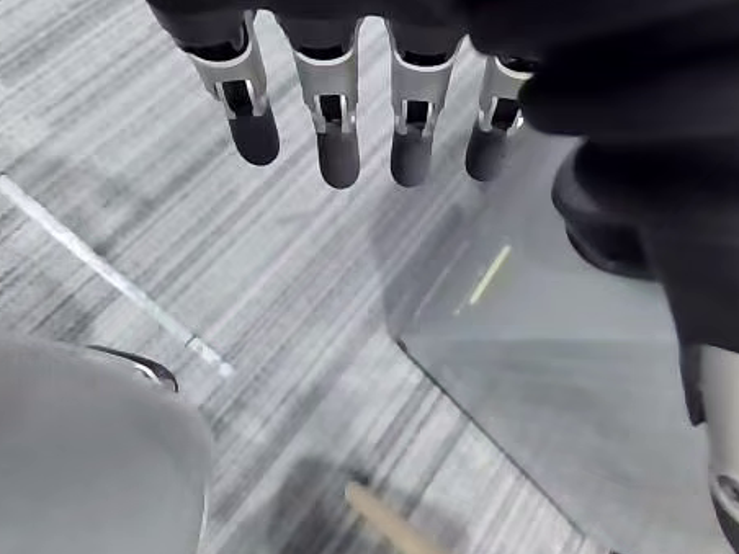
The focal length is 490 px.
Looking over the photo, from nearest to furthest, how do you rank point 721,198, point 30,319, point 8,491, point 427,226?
point 721,198, point 8,491, point 30,319, point 427,226

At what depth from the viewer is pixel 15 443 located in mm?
195

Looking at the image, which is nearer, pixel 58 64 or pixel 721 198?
pixel 721 198

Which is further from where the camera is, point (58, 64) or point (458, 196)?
point (458, 196)

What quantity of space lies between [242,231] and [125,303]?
140mm

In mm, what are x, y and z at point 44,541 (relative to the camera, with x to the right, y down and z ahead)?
(-107, 88, 186)

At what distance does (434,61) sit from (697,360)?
91mm

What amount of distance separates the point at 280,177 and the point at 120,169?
0.546 feet

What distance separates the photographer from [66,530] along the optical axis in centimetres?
19.5

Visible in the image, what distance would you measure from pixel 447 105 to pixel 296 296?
364 mm

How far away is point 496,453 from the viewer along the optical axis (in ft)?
2.29

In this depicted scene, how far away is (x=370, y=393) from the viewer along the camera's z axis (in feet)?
2.10

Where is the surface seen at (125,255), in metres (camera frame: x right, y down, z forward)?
(-0.253, -0.024, 0.557)

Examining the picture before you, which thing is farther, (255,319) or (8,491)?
(255,319)

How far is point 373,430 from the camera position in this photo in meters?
0.64

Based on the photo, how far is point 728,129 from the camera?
0.06 metres

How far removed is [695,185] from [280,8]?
7.3 cm

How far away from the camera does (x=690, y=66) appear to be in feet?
0.19

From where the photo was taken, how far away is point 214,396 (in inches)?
22.60

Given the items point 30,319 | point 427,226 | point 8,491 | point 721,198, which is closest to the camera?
point 721,198

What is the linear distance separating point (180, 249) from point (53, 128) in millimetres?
169

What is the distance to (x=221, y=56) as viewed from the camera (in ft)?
0.38

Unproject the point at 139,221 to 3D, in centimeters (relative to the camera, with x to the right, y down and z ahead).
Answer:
(-24.2, -6.1, 56.4)
